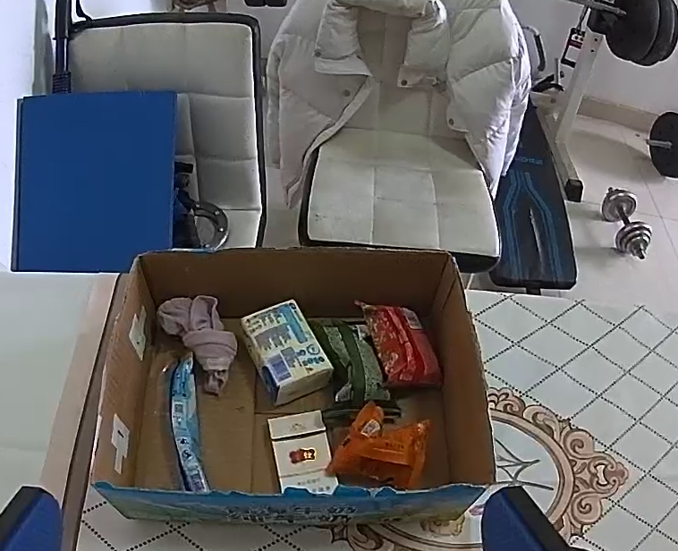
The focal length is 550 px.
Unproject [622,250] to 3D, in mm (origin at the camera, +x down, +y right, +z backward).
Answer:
(-113, 1013, -1768)

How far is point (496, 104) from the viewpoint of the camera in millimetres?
1206

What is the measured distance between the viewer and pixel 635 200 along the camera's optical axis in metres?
1.811

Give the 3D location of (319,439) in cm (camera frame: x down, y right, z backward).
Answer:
(16.4, -1.8, -52.9)

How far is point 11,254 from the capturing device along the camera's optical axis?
881 millimetres

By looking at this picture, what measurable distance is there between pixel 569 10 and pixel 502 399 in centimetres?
192.0

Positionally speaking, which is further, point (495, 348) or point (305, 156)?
point (305, 156)

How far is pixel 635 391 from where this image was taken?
2.023 feet

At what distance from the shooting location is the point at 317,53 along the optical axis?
3.809ft

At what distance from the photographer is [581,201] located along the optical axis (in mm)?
1934

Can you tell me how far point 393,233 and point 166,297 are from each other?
0.653m

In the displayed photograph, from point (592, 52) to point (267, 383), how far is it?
73.66 inches

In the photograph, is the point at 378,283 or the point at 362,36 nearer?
the point at 378,283

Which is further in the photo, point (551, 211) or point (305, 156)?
point (551, 211)

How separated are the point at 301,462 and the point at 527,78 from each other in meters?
1.093

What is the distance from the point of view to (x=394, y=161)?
51.16 inches

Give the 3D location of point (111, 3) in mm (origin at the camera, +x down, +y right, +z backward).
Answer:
(-725, -560, -1204)

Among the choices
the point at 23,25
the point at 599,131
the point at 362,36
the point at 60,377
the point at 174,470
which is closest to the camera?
the point at 174,470

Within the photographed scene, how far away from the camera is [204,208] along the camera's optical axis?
1137 millimetres

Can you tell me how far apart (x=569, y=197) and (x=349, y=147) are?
1045 millimetres

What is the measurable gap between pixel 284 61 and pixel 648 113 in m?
1.972

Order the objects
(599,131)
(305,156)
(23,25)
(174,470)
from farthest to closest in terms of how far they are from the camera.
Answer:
(599,131) → (305,156) → (23,25) → (174,470)

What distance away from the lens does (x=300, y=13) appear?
1.142m
